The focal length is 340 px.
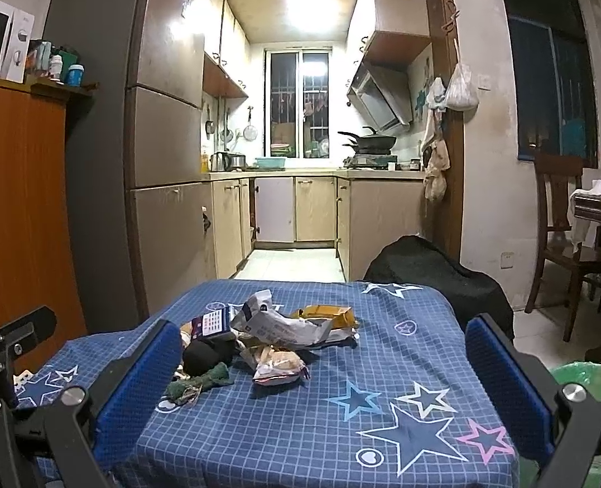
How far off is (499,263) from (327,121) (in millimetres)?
2704

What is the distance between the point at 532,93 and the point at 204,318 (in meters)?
2.028

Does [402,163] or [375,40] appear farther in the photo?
[402,163]

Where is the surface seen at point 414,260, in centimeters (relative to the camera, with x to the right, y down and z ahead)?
(55.7, 8.2, 161.1)

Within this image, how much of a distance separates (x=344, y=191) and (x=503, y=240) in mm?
1100

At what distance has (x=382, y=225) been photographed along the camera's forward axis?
75.91 inches

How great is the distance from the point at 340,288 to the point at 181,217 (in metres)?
0.860

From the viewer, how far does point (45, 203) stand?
860 mm

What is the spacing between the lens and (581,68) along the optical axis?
146.5 cm

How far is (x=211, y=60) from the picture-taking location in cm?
220.1

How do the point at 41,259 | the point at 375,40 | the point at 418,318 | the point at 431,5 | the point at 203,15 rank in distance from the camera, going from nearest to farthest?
the point at 418,318
the point at 41,259
the point at 203,15
the point at 431,5
the point at 375,40

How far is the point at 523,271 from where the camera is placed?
165.6 cm

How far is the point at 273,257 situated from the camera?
3.187 meters

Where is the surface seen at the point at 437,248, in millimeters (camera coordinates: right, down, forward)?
(708, 28, 1676)

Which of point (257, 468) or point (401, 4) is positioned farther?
point (401, 4)

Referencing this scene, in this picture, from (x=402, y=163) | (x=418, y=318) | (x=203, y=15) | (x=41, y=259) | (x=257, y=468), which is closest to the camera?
(x=257, y=468)

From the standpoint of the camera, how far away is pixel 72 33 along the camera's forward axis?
92.3 centimetres

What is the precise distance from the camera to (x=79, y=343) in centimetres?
56.2

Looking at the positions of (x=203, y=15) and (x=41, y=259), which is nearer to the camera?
(x=41, y=259)

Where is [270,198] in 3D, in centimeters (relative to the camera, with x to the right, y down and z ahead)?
(-29.8, -45.1, 341.3)

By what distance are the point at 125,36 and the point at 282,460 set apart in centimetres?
126.6

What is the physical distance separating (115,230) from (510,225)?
1859 mm

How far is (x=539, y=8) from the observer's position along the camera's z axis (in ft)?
4.566
